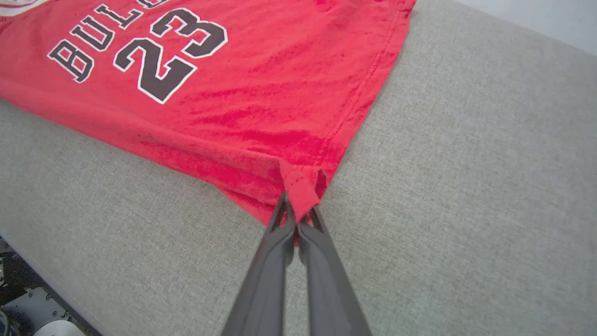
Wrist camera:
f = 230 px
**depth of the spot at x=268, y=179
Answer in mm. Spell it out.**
one hundred sixty millimetres

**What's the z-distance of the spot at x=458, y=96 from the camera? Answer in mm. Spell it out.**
one hundred ninety-four millimetres

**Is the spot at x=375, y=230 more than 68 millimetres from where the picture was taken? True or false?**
true

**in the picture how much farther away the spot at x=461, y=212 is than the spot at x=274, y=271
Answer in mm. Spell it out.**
ninety-two millimetres

